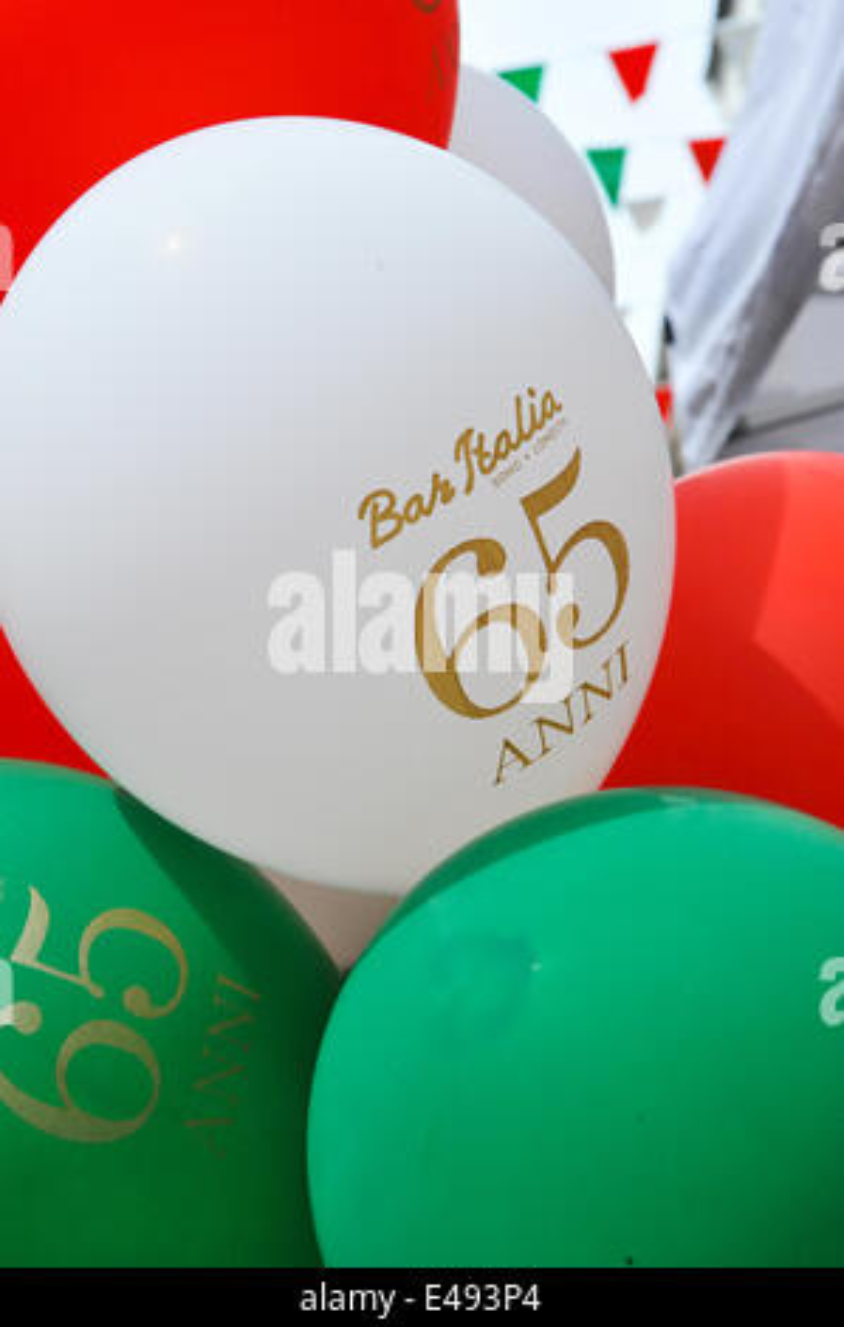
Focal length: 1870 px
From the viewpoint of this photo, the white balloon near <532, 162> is 0.812 m away.
